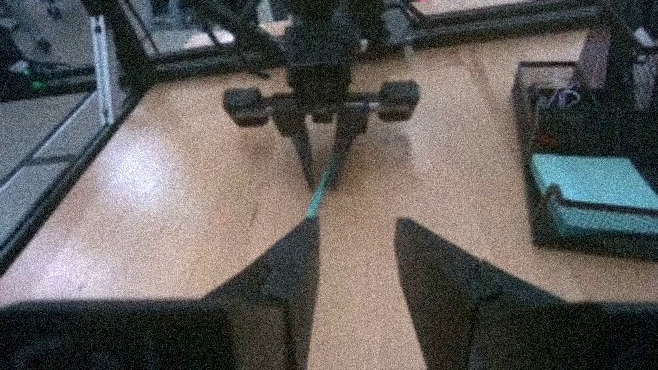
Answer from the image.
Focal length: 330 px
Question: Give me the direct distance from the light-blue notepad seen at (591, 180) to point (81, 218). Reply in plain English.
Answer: That's roughly 459 millimetres.

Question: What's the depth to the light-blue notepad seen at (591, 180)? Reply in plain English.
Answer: I'd say 253 millimetres.

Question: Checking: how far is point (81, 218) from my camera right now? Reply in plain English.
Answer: Around 331 millimetres.

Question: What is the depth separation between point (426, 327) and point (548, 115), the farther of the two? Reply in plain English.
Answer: Point (548, 115) sits 189 millimetres further back.

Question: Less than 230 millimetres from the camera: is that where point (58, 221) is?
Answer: no

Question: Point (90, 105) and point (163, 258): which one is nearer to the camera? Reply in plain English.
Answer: I'd say point (163, 258).

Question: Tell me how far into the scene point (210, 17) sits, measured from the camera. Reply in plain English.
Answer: About 445 millimetres from the camera.

